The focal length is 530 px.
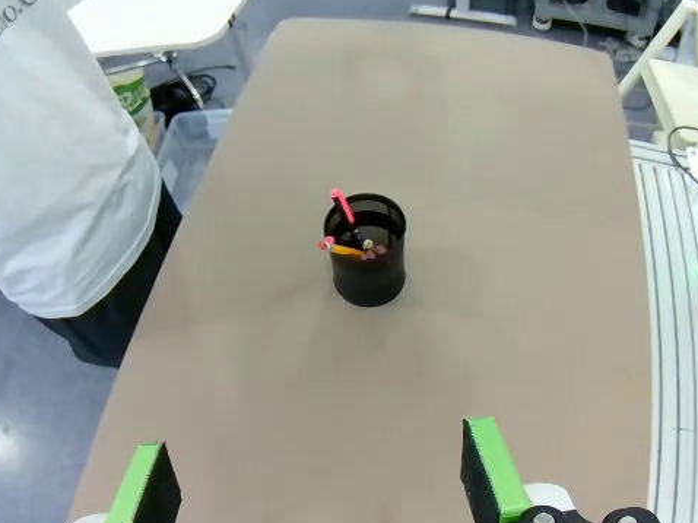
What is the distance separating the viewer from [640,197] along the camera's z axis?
813mm

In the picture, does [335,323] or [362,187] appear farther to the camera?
[362,187]

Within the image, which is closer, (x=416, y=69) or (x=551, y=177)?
(x=551, y=177)

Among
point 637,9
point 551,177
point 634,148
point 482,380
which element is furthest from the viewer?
point 637,9

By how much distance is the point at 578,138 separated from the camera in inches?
27.95

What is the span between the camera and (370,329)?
0.578 meters

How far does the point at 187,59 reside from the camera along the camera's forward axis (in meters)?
2.489

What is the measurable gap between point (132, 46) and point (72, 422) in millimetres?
1208

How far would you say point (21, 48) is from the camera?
0.503 metres

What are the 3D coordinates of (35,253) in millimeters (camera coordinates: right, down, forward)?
(-424, -16, 633)

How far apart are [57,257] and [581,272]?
2.239 feet

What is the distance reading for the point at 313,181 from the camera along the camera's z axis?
0.698m

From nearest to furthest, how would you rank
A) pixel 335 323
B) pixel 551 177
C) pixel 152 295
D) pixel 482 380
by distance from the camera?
pixel 482 380 < pixel 335 323 < pixel 152 295 < pixel 551 177

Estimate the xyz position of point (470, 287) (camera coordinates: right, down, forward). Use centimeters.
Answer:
(14.0, 2.8, 59.7)

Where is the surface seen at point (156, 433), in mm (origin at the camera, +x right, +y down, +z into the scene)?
(-207, 185, 528)

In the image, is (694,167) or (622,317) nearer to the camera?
(622,317)

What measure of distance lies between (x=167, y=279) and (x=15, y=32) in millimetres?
363

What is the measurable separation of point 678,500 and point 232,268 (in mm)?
659

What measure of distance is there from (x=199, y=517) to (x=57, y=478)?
128.0 cm

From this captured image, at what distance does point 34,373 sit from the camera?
5.269ft

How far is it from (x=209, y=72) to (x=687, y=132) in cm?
209.8

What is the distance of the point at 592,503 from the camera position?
0.456m

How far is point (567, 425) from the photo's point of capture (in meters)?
0.503
